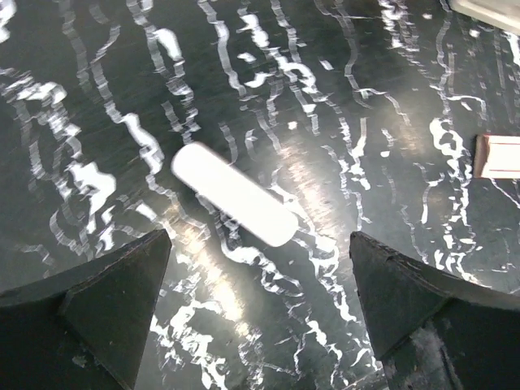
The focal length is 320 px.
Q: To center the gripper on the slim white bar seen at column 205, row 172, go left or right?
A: Easy: left.
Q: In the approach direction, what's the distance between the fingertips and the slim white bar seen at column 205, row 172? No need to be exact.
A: Around 8 centimetres to go.
